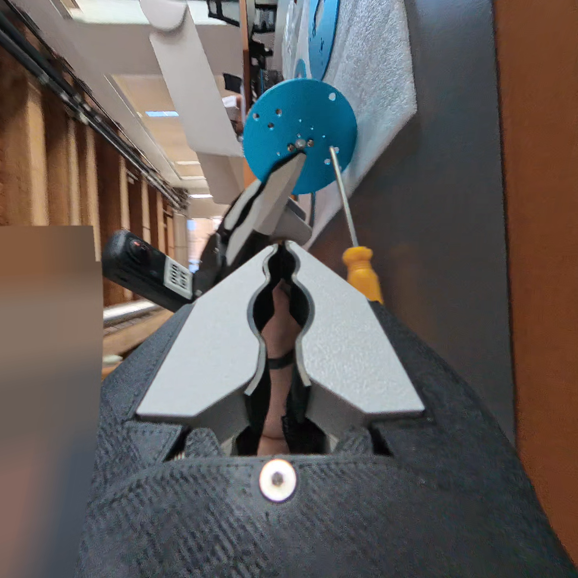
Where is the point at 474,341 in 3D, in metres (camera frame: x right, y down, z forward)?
(0.069, 0.019, 0.115)

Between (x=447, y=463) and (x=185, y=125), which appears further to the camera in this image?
(x=185, y=125)

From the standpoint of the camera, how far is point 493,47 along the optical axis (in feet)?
0.31

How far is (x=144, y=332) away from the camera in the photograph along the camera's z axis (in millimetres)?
4803

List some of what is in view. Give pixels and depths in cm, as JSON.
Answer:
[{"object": "plate", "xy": [299, 134], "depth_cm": 19.9}, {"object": "screwdriver handle", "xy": [361, 273], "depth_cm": 16.7}]

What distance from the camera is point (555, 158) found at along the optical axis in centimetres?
9.3

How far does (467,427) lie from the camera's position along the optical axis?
0.06 metres

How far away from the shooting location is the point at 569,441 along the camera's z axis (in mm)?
96

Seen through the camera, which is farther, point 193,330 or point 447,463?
point 193,330

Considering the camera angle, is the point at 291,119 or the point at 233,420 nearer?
the point at 233,420

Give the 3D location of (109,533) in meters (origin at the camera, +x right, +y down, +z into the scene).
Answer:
(-0.027, 0.036, 0.046)

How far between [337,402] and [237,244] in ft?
0.61

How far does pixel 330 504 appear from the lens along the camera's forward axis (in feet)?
0.16

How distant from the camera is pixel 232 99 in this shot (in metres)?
3.00

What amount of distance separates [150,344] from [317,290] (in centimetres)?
5.3

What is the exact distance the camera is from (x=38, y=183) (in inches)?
132.07

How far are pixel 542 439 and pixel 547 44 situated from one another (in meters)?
0.12

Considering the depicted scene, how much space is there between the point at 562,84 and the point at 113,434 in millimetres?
155
